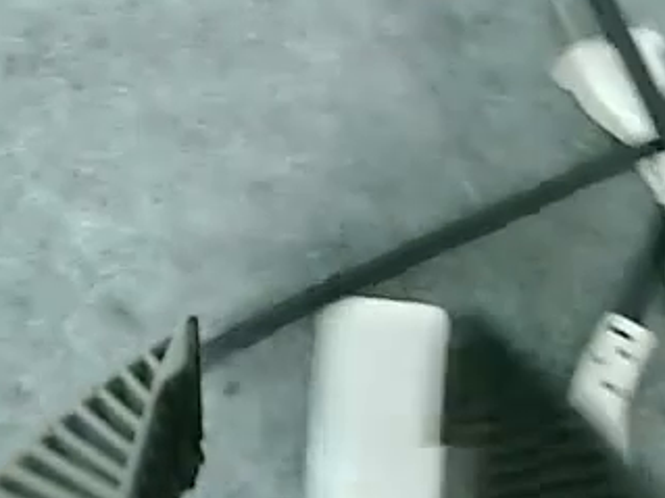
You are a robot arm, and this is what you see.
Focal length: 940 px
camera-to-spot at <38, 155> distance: 8.1 inches.
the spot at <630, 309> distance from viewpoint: 8.3 inches.
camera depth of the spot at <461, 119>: 8.5 inches.
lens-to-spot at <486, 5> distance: 8.7 inches.
